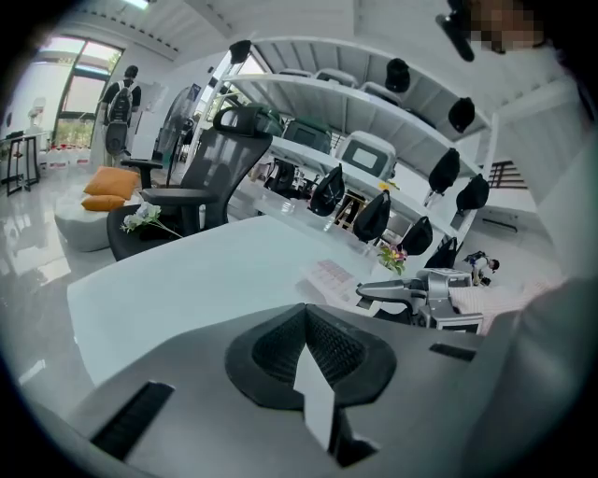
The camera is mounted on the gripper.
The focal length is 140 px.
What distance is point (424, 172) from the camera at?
91.7 centimeters.
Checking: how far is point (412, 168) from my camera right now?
98.3 centimeters.
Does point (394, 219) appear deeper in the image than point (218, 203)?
Yes.
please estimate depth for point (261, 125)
77.0 centimeters.
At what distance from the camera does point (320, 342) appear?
8.6 centimeters.
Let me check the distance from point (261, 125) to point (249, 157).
40.1 centimeters.
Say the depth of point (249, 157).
59.6 centimeters.
